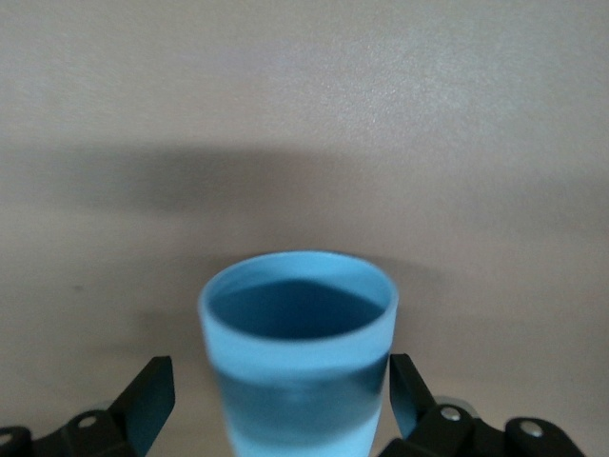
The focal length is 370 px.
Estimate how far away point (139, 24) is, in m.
0.16
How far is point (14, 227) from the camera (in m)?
0.19
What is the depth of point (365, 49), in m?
0.16
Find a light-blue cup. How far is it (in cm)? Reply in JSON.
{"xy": [299, 323], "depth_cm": 18.8}
